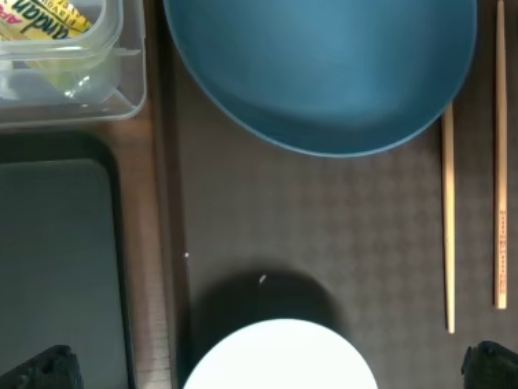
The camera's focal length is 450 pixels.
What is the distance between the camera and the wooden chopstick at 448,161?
33.1 cm
